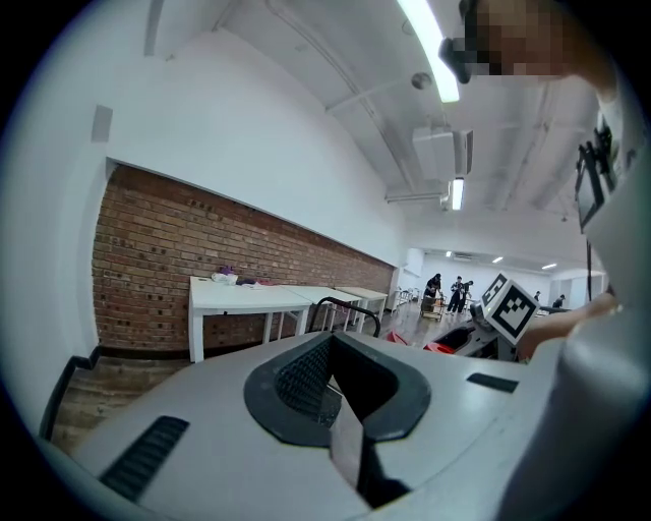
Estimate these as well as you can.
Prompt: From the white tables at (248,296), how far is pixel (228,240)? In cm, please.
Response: 57.3 centimetres

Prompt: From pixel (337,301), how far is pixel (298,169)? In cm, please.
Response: 133.2 centimetres

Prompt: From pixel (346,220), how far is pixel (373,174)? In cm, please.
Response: 132.3 centimetres

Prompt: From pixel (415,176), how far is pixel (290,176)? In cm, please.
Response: 278.6 centimetres

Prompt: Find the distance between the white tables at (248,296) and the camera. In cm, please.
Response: 90.8 centimetres

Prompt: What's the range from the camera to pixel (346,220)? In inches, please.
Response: 84.2 inches

